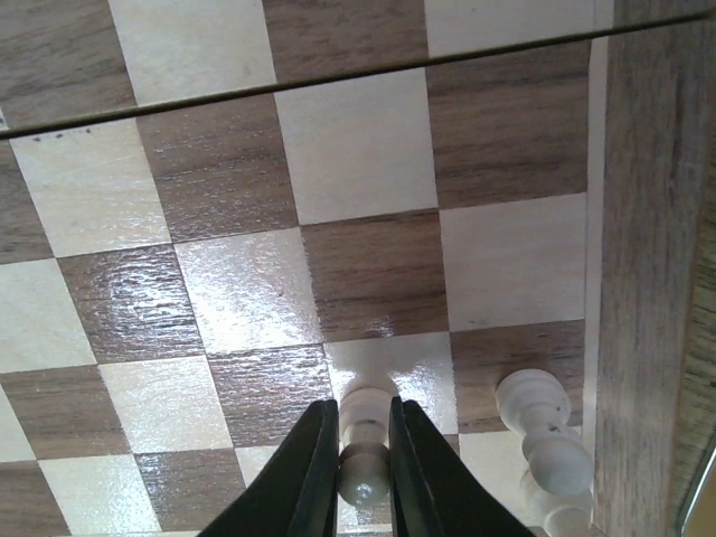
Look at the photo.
Camera-to-spot at pixel x=618, y=140 range? Report lengths in m.
=> The camera depth at the spot at pixel x=618, y=140 is 0.086 m.
Which would the camera see as farther away: the spot at pixel x=391, y=299 or the spot at pixel x=65, y=511?
=> Seen from the camera, of the spot at pixel x=391, y=299 and the spot at pixel x=65, y=511 the further one is the spot at pixel x=65, y=511.
Which is closest to the camera between the spot at pixel x=675, y=420 and the spot at pixel x=566, y=38?
=> In the comparison between the spot at pixel x=675, y=420 and the spot at pixel x=566, y=38, the closer to the camera is the spot at pixel x=566, y=38.
